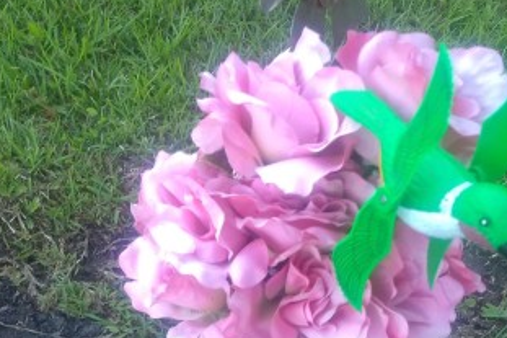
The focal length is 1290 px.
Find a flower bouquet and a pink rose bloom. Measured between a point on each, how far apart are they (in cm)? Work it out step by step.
Flower bouquet: pixel (295, 219), depth ≈ 84.1 cm
Pink rose bloom: pixel (413, 79), depth ≈ 83.4 cm
Difference in the image plane ≈ 11.8 cm
Depth difference = 84.1 − 83.4 = 0.7 cm
Straight-line distance = √(difference in the image plane² + depth difference²) = √(11.8² + 0.7²) = 11.8 cm
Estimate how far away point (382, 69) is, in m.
0.844
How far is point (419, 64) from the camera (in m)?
0.836
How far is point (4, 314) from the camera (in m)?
1.363
